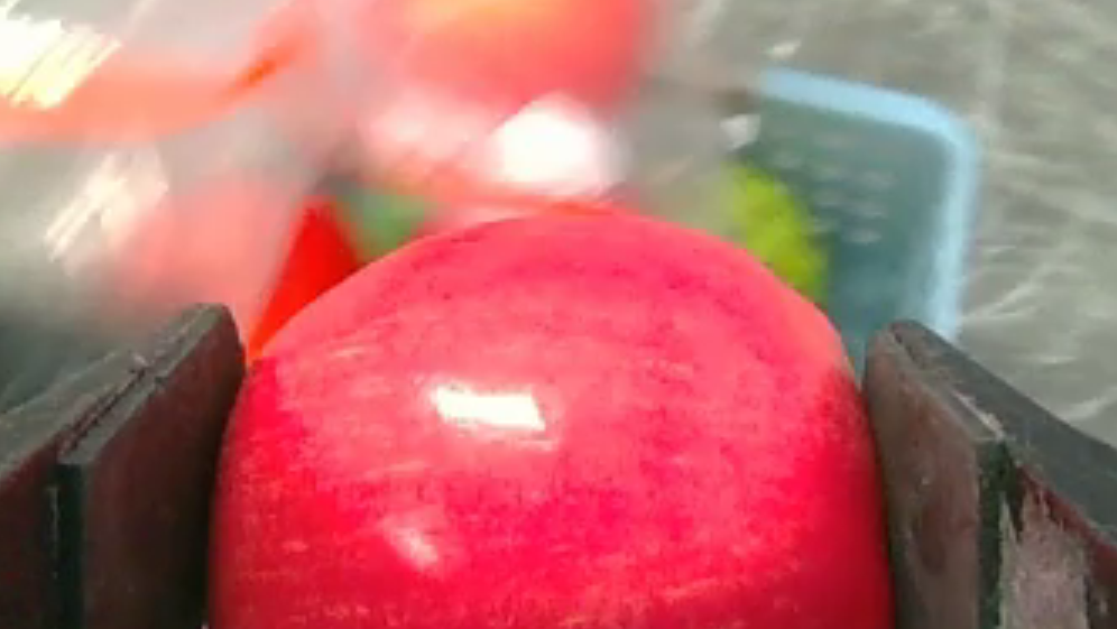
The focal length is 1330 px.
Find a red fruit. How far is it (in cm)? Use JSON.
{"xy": [553, 590], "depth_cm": 11.6}
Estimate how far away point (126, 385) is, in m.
0.118
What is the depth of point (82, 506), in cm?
10.0
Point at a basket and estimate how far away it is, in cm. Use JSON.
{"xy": [879, 163], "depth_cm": 39.5}
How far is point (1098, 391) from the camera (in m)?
0.429
